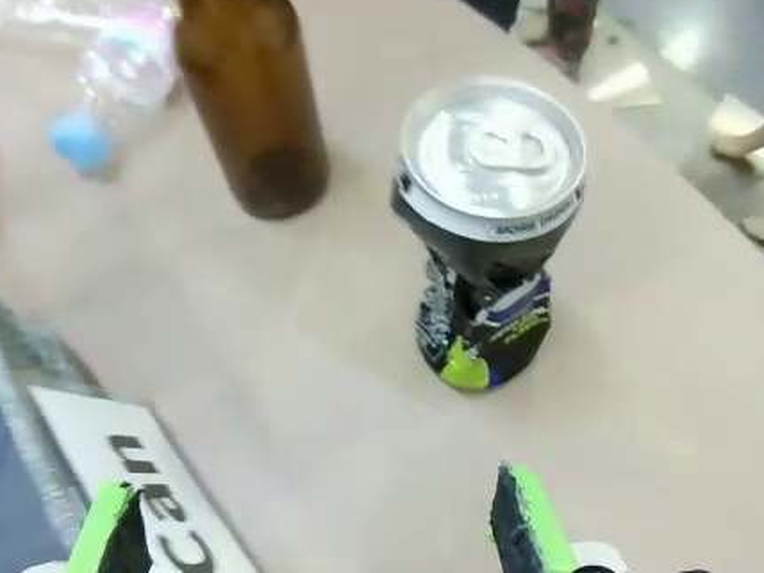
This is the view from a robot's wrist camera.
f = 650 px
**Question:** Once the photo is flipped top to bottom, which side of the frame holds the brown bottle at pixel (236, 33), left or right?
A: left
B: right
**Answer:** A

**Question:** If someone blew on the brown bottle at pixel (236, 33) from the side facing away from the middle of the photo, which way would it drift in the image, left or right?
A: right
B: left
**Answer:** A

